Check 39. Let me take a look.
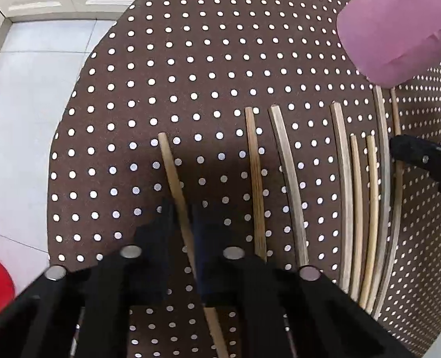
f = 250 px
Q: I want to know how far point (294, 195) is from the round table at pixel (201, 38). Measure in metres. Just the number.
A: 0.105
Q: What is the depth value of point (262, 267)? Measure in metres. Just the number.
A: 0.074
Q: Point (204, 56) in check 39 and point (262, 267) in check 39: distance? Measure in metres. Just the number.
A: 0.113
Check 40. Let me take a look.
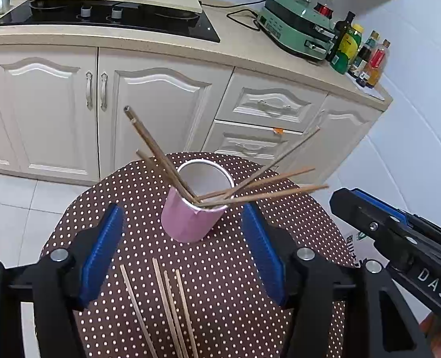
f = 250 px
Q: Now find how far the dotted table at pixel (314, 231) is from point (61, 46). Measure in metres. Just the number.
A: 0.736
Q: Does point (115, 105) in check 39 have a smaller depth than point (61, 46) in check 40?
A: Yep
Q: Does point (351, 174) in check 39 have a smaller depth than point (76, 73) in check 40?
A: Yep
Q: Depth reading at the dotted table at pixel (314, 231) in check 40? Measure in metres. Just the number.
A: 0.443
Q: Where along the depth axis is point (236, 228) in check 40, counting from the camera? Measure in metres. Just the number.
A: 0.393
